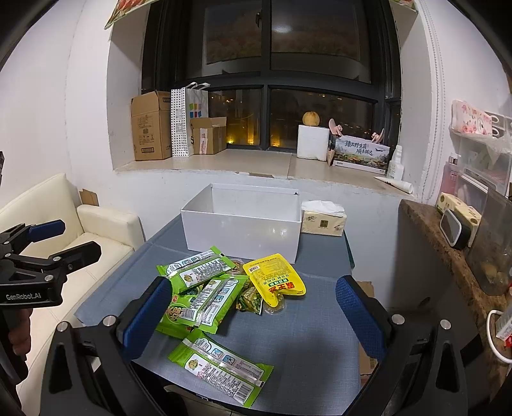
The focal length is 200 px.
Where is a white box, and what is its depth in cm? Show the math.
Position in the image: (249, 221)
Edge pixels: (181, 214), (300, 227)
Apparent size = sqrt((300 - 181)^2 + (227 - 214)^2) = 120 px
Actual size: about 28.0 cm
Depth = focal length * actual size / apparent size = 200 * 28.0 / 120 = 46.7 cm
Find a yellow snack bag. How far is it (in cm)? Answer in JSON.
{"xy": [271, 275], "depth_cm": 36.3}
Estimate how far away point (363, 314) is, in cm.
7.3
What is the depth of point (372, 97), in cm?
83.4
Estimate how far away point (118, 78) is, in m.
0.667
